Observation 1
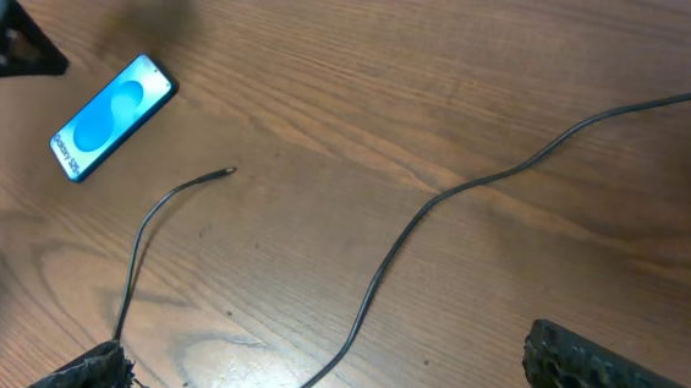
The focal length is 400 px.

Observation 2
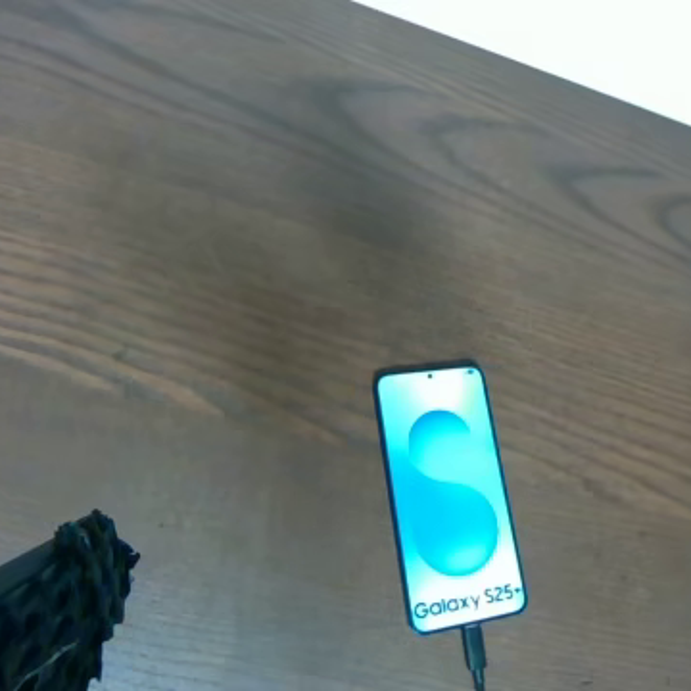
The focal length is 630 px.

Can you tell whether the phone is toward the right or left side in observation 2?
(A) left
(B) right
(B) right
